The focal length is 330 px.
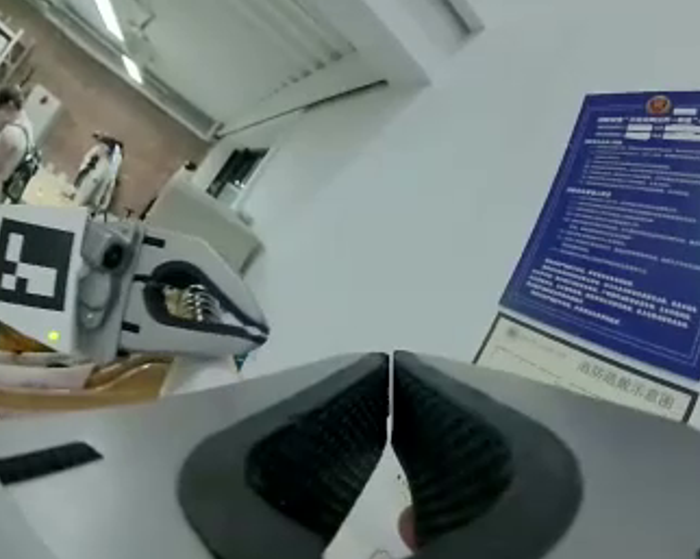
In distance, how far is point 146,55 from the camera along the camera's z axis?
3.834 meters

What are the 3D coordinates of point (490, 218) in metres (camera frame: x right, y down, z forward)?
(0.265, -0.107, 0.582)

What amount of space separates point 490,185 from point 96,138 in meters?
7.144

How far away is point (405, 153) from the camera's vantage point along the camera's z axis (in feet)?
2.986

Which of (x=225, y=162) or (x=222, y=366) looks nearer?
(x=222, y=366)

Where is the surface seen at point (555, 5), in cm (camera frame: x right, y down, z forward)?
(61.3, -78.9, 64.0)

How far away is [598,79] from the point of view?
47.1cm

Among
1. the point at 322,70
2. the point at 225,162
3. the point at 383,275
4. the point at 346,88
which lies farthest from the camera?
the point at 225,162

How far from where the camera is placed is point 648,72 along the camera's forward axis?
385mm

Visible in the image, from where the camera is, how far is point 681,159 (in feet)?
1.062

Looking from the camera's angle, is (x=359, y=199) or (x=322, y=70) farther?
(x=322, y=70)

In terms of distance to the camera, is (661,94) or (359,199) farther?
(359,199)

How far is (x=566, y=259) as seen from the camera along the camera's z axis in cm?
43.8

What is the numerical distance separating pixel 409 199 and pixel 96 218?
705mm

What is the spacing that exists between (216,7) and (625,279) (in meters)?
2.709

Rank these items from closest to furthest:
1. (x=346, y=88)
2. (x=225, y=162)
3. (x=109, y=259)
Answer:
(x=109, y=259) < (x=346, y=88) < (x=225, y=162)

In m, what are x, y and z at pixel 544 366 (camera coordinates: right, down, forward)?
(0.259, 0.131, 0.416)

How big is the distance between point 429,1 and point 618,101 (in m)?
0.826

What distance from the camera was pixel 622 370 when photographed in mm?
335

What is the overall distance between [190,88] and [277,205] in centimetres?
440.5

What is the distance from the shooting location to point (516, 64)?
0.684m

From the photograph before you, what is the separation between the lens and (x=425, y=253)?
0.682m

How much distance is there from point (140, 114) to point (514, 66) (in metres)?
6.974
